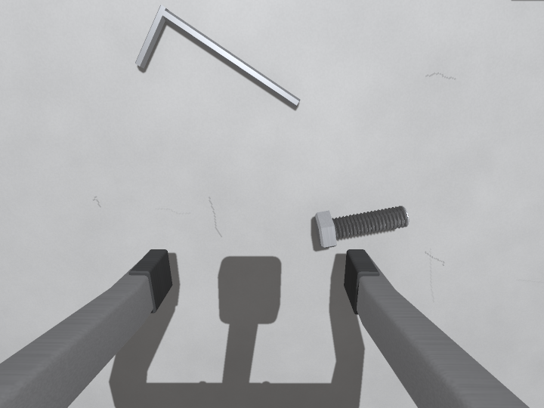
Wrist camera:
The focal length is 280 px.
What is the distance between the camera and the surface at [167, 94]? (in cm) 12
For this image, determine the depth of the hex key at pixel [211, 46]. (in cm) 11
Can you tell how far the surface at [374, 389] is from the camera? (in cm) 16
